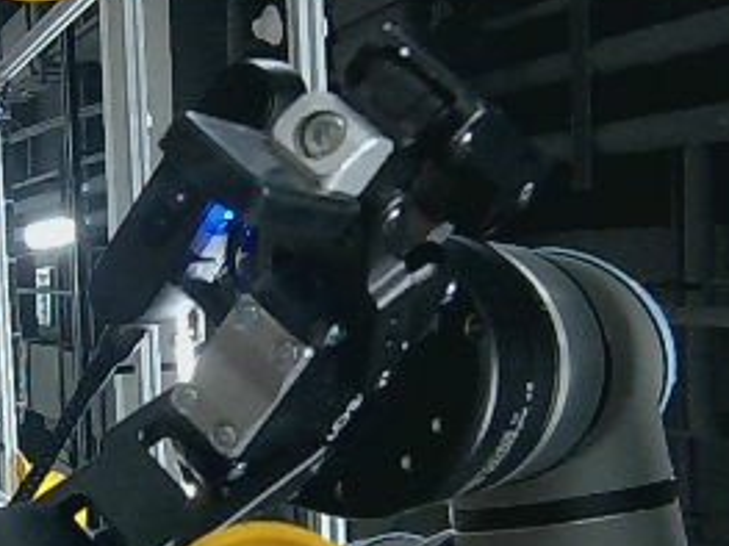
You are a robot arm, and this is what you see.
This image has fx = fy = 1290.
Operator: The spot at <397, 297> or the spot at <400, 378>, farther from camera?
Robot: the spot at <400, 378>
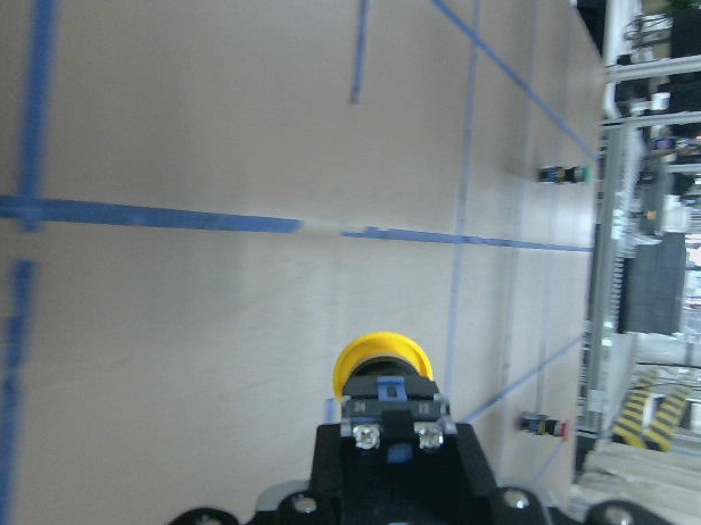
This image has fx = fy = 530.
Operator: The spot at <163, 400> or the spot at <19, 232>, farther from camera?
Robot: the spot at <163, 400>
